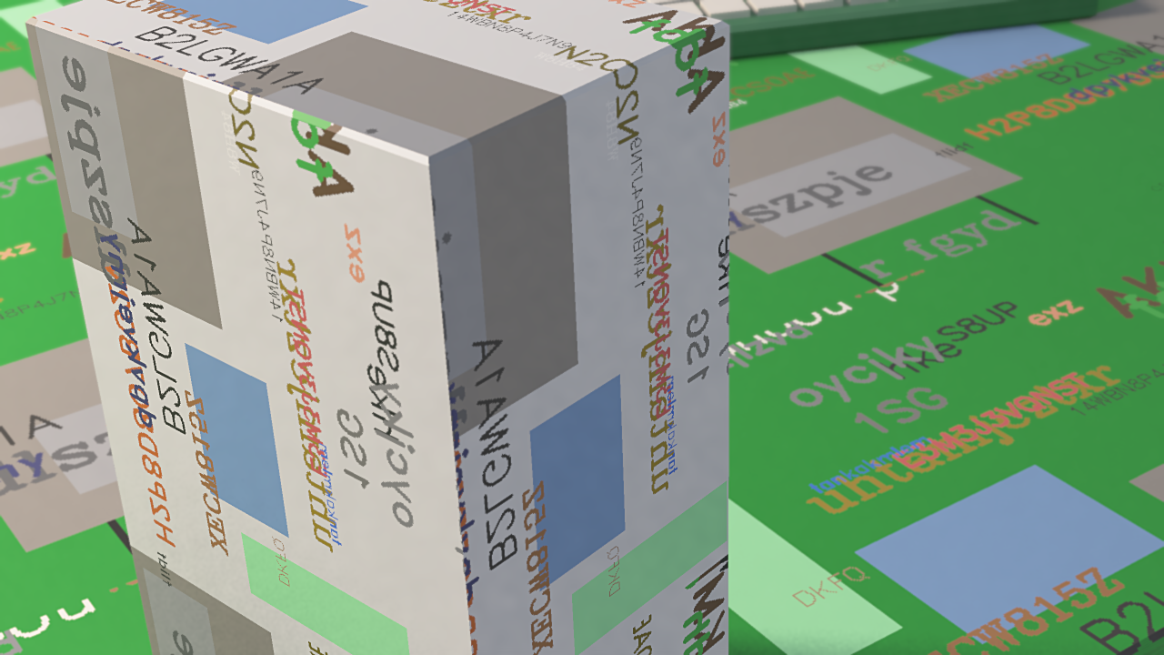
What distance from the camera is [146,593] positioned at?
1.122 feet

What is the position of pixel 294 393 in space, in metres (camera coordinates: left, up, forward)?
(0.045, -0.010, 0.277)

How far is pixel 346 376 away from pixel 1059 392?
268 mm

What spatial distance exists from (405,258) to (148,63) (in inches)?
2.22

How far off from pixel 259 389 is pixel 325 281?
1.29 inches

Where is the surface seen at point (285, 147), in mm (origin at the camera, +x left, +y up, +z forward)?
(42, 25, 252)

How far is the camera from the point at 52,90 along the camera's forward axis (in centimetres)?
29.0

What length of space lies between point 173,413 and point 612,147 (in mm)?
96

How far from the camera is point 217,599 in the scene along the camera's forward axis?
0.323 metres

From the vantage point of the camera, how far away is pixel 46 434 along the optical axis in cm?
48.0

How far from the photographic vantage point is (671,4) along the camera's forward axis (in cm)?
70.7

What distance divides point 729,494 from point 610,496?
15.9 cm

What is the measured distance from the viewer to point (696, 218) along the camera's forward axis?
283mm

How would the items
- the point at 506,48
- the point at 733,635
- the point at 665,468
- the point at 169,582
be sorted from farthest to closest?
1. the point at 733,635
2. the point at 169,582
3. the point at 665,468
4. the point at 506,48

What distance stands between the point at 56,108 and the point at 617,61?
96mm

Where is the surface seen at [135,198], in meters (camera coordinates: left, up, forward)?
(0.071, 0.021, 0.286)

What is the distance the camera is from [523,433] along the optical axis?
265mm

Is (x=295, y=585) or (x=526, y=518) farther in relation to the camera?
(x=295, y=585)

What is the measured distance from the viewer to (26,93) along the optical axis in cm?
69.7

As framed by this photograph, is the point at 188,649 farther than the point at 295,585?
Yes

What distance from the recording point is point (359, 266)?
0.826 feet

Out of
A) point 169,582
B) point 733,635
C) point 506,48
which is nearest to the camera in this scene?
point 506,48
